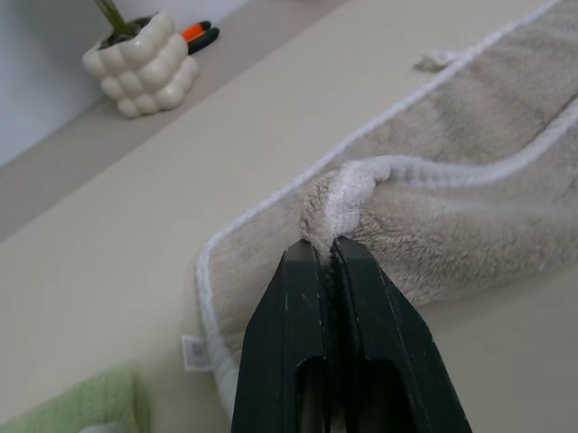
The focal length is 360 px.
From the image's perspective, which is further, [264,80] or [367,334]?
[264,80]

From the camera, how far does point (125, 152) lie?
14.40 inches

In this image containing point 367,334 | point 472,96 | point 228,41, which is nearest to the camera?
point 367,334

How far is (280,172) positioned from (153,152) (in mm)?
158

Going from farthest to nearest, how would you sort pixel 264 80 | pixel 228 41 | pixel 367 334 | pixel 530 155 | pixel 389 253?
pixel 228 41 → pixel 264 80 → pixel 530 155 → pixel 389 253 → pixel 367 334

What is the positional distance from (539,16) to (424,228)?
0.852ft

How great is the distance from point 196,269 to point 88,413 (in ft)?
0.293

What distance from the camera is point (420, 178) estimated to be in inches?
4.76

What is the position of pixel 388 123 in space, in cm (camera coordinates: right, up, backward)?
(6.9, 6.5, -24.2)

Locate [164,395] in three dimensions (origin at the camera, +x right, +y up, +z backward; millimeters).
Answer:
(-61, -88, -175)

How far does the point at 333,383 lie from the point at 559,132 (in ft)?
0.626

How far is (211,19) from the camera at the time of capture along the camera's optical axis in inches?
20.58

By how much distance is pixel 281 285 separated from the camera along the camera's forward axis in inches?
2.85

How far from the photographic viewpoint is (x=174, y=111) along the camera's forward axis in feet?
1.282

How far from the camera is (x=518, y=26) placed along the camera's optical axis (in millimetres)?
260

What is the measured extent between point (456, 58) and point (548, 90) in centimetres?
7.4

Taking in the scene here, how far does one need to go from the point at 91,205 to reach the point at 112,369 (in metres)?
0.183

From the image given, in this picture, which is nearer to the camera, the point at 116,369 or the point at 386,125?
the point at 116,369

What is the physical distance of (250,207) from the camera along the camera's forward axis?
238 mm

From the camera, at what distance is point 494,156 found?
0.192 metres

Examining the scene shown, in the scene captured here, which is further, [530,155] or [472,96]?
[472,96]

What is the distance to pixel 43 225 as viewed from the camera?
1.067 feet

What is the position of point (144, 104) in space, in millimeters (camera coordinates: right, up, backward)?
(-160, 128, -395)
